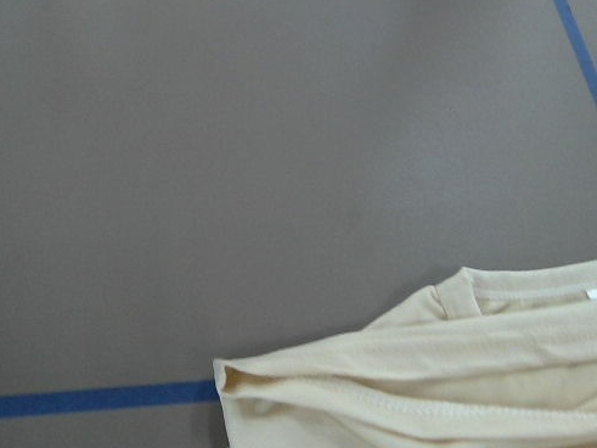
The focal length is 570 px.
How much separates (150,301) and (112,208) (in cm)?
5.6

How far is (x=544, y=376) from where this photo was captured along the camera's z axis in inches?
11.48

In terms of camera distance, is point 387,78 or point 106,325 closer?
point 106,325

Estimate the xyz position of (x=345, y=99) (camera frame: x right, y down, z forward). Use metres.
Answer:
(0.029, -0.076, 0.346)

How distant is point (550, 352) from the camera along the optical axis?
0.296m

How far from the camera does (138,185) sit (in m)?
0.306

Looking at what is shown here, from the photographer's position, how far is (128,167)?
1.016 feet

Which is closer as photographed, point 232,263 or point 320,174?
point 232,263

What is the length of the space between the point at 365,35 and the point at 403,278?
0.164 meters

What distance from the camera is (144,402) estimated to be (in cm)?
26.3

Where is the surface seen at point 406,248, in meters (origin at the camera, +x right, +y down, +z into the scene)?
(0.059, 0.013, 0.312)

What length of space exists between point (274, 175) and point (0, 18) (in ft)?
0.660

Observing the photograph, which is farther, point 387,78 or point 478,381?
point 387,78

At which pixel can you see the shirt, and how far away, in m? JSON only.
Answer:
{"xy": [461, 407], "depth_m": 0.280}

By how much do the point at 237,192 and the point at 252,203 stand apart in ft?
0.034

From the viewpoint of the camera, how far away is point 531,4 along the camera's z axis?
397 mm

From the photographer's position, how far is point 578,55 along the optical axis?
383mm

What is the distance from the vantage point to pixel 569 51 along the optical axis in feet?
1.257
